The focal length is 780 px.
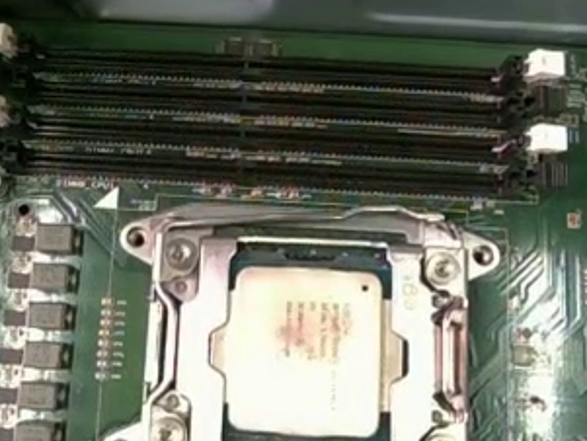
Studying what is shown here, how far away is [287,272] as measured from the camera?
0.20 meters

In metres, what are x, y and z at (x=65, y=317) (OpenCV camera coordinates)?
(-0.060, 0.025, 0.199)

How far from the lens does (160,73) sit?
215 mm

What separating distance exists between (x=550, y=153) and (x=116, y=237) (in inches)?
4.61

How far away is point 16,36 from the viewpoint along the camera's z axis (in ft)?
0.66

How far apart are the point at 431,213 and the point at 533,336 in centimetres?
4.2

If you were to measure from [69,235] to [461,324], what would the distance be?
0.346ft

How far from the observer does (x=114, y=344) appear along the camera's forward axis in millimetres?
204

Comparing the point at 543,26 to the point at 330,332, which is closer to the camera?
the point at 330,332

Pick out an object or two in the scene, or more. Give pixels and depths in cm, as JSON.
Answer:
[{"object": "cpu cover", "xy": [182, 311], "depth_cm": 20.1}]

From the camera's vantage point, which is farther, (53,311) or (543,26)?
(543,26)

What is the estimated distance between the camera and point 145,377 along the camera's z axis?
0.20 metres

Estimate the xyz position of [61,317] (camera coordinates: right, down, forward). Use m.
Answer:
(-0.060, 0.025, 0.197)

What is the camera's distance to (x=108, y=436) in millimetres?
198

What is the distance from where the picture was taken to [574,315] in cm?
21.5

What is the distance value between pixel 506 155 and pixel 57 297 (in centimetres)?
12.6

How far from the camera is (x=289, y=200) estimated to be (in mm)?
214
